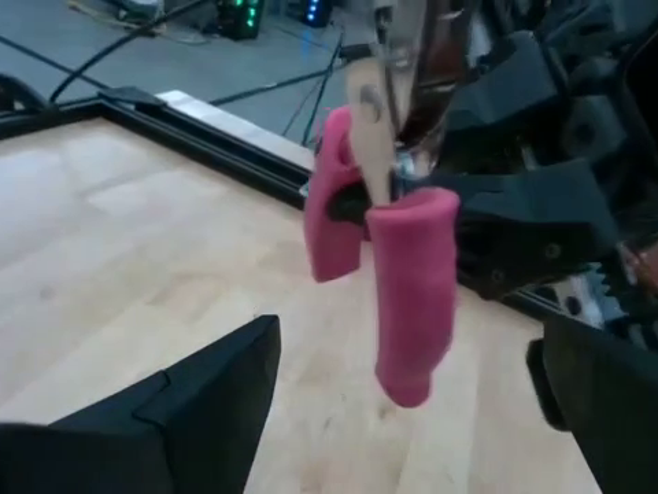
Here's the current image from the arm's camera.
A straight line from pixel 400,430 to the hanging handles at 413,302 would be 25.3 cm long.
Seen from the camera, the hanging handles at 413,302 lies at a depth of 10.4 cm.
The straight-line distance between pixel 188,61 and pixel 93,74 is 92.0 cm.
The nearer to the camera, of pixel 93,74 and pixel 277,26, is pixel 93,74.
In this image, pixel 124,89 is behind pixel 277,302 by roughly 22.5 cm.
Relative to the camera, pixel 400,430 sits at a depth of 32.3 cm.
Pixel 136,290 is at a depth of 36.7 cm.
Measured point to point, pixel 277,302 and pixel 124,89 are 41.6 cm apart.
